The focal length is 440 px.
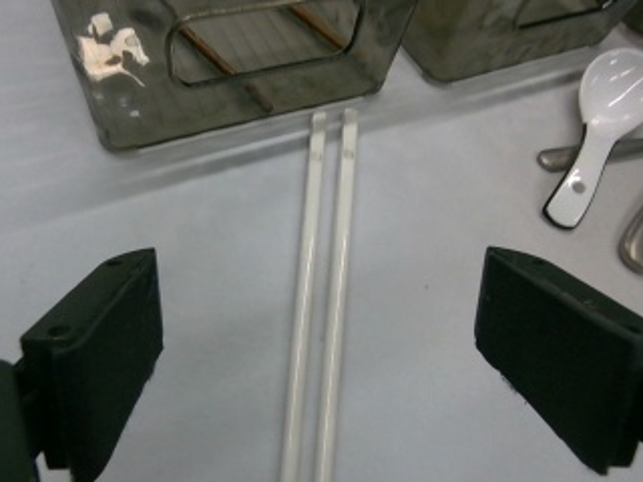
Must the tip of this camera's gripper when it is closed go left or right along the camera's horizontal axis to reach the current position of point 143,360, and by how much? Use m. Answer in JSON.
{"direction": "left", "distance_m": 0.036}

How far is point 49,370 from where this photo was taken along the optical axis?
2.28 inches

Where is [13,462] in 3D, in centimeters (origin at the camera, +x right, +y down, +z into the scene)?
(-3.3, 2.4, 4.4)

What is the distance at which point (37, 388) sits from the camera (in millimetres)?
60

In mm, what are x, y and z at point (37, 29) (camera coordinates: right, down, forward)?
(-153, -114, 221)

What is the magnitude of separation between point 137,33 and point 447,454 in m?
0.182

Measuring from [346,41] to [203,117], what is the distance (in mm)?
75

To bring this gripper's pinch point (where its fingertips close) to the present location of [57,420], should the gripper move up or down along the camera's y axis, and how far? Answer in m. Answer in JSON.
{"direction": "down", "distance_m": 0.019}

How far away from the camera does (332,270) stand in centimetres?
18.3

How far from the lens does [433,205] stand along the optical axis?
0.695ft

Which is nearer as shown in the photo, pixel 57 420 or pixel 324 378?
pixel 57 420

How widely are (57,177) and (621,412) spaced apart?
0.199 metres

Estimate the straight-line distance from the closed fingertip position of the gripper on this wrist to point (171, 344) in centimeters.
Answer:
7.3

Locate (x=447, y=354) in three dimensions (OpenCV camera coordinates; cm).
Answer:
(4.9, 4.4, 17.5)

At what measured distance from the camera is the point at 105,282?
0.254ft

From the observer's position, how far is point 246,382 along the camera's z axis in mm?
152

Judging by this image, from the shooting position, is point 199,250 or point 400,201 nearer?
point 199,250

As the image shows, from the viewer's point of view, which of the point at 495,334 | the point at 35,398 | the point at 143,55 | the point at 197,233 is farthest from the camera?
the point at 197,233

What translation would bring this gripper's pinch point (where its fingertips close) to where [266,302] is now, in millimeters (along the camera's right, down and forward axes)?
(-22, 16, 56)

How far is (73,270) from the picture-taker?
159 millimetres

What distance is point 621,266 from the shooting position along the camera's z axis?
21.6 centimetres

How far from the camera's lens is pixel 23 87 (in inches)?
7.84

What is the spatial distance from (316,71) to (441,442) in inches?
6.47

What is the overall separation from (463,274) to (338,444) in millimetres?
91

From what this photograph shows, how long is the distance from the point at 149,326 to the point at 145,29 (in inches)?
4.41

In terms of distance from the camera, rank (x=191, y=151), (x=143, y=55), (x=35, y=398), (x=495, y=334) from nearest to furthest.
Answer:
(x=35, y=398) < (x=495, y=334) < (x=143, y=55) < (x=191, y=151)

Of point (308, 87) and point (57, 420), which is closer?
point (57, 420)
